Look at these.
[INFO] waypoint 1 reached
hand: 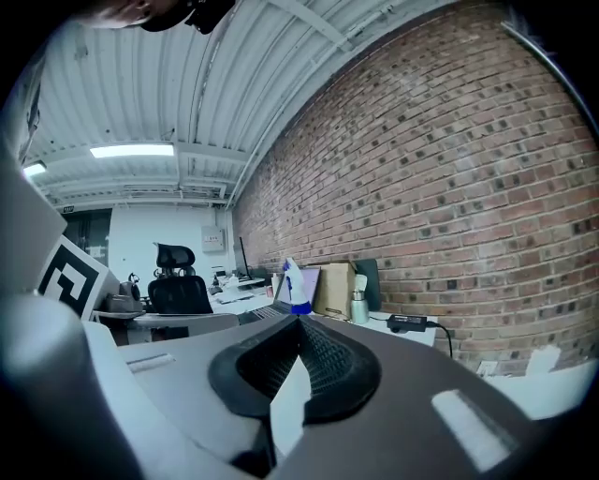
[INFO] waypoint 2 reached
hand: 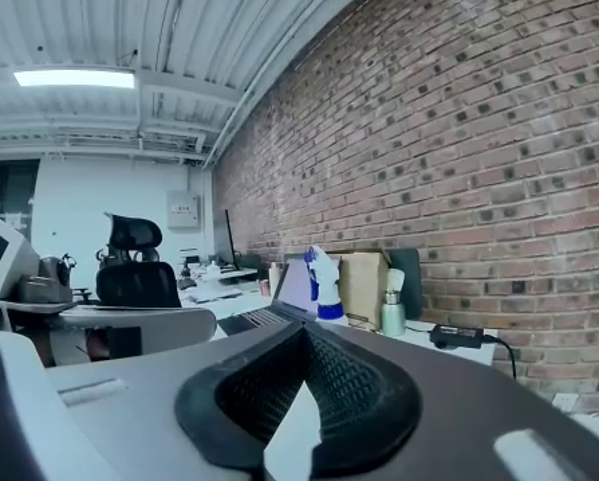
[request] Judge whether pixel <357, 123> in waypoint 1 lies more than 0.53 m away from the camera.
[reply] Yes.
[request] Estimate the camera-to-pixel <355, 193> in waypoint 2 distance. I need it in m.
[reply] 0.90 m.
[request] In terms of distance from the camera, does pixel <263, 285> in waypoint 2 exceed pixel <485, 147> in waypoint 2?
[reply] Yes.
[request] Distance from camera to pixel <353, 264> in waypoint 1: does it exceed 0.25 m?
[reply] Yes.
